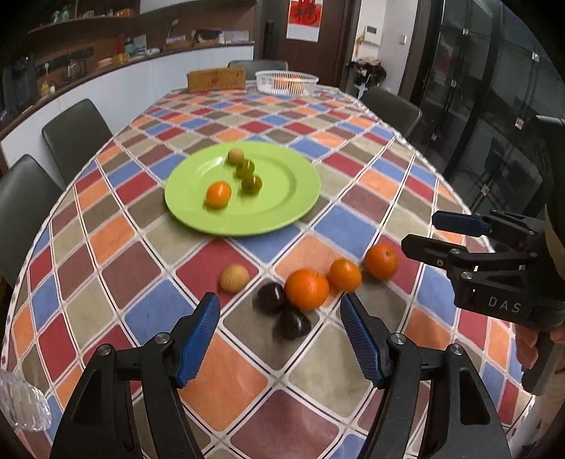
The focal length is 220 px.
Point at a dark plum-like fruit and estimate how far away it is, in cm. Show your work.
Position in the image: (269, 300)
Edge pixels: (259, 310), (282, 287)
Size in the image = √((282 - 259)² + (310 - 287)²) = 33 px
True size ≈ 3.0 cm
Distance = focal length × true size / size in the image = 220 × 3.0 / 33 = 20.0 cm
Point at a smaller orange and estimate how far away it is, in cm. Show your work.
Position in the image: (344, 273)
Edge pixels: (336, 287), (353, 263)
Size in the image = √((353 - 336)² + (287 - 263)²) = 29 px
True size ≈ 2.8 cm
Distance = focal length × true size / size in the image = 220 × 2.8 / 29 = 21.2 cm
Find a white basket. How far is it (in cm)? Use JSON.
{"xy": [271, 82], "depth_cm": 65.4}
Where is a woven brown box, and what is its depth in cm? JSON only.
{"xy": [214, 78], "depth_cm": 69.6}
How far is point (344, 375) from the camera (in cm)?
15.8
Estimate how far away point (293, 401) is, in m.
0.143
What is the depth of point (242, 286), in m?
0.197
